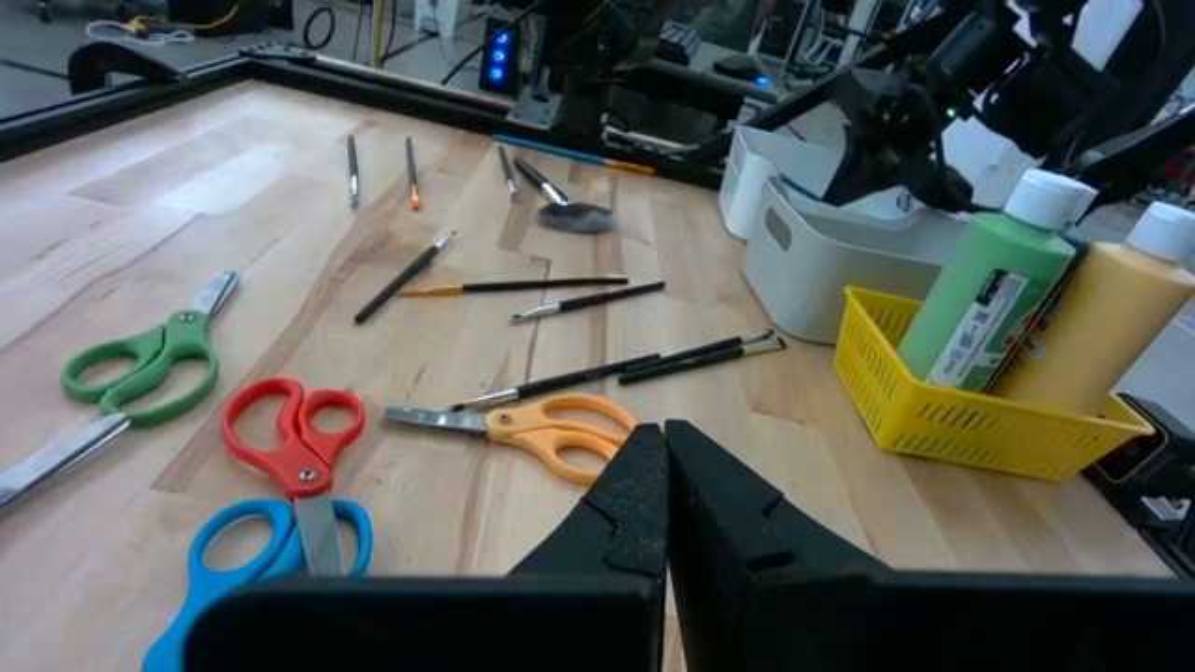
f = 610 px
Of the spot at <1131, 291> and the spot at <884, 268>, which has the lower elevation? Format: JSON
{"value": "spot at <884, 268>"}
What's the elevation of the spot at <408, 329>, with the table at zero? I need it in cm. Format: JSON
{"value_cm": 0.0}
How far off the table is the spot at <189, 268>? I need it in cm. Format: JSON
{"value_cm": 0.0}
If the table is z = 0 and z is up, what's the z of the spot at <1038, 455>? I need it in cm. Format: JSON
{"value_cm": 2.5}
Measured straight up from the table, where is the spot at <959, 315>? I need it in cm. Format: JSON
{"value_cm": 9.0}
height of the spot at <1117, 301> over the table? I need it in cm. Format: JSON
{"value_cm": 12.0}
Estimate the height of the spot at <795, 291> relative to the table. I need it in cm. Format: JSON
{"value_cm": 3.4}
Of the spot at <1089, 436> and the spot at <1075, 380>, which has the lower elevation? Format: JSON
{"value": "spot at <1089, 436>"}
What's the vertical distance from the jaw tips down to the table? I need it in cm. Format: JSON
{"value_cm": 13.3}
